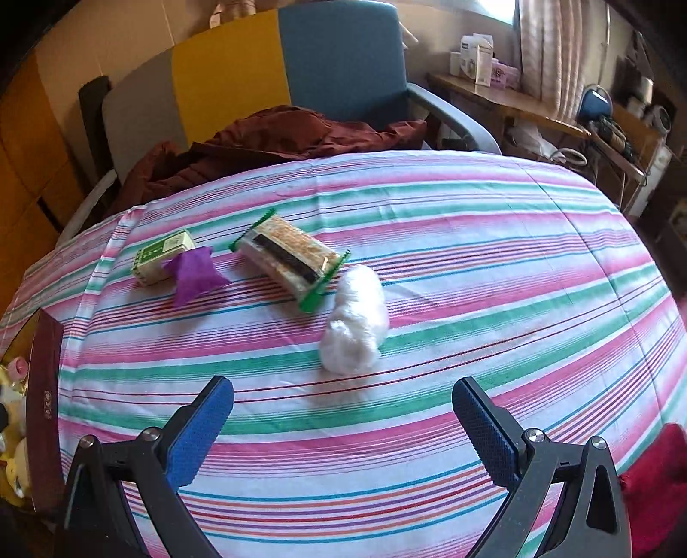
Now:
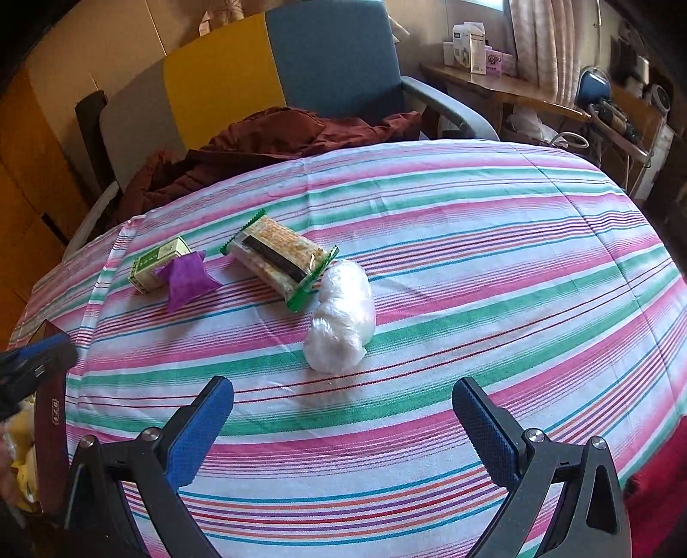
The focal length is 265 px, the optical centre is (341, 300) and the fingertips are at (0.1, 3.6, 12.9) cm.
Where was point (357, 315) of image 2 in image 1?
[373, 319]
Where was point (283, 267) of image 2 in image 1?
[296, 267]
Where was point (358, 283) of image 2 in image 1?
[374, 287]
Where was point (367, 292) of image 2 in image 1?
[381, 297]
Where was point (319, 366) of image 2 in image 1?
[334, 367]
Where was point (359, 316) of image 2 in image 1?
[375, 320]
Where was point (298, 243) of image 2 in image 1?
[311, 245]
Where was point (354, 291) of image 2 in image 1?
[370, 295]
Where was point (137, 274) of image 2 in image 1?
[140, 266]
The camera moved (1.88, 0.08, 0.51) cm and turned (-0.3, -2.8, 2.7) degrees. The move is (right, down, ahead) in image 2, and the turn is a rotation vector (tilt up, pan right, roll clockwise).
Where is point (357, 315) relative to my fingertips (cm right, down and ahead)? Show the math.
Same point in image 1: (373, 319)
Lens distortion: small
Without the rotation = (373, 319) rotated by (0.3, 2.8, -2.7) degrees = (387, 316)
Parallax in x = 387 - 357 = 30 px
Pixels from centre = 387 - 341 = 46 px
Depth = (focal length * move right - pixels from centre * move ahead) / parallax = (265 * 1.88 - 46 * 0.51) / 30 = (498.2 - 23.46) / 30 = 474.74 / 30 = 15.8 cm
Right of the camera = (x - centre x) * depth / focal length = (357 - 341) * 15.8 / 265 = 1.0 cm
Down from the camera = (y - centre y) * depth / focal length = (315 - 300) * 15.8 / 265 = 0.9 cm
Offset = (right, down, depth) - fingertips = (1.0, 0.9, 15.8) - (0.1, 3.6, 12.9) = (0.9, -2.7, 2.9) cm
Would closing now pinch that exact spot? no
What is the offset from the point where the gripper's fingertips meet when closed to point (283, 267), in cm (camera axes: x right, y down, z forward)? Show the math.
Same point in image 1: (296, 267)
Lens distortion: small
Without the rotation = (296, 267) rotated by (0.3, 2.8, -2.7) degrees = (308, 268)
Parallax in x = 308 - 283 = 25 px
Pixels from centre = 308 - 341 = -33 px
Depth = (focal length * move right - pixels from centre * move ahead) / parallax = (265 * 1.88 - (-33) * 0.51) / 25 = (498.2 - (-16.83)) / 25 = 515.03 / 25 = 20.6 cm
Right of the camera: about -4.7 cm
Down from the camera: about -2.7 cm
Offset = (right, down, depth) - fingertips = (-4.7, -2.7, 20.6) - (0.1, 3.6, 12.9) = (-4.8, -6.3, 7.7) cm
Would closing now pinch that exact spot? no
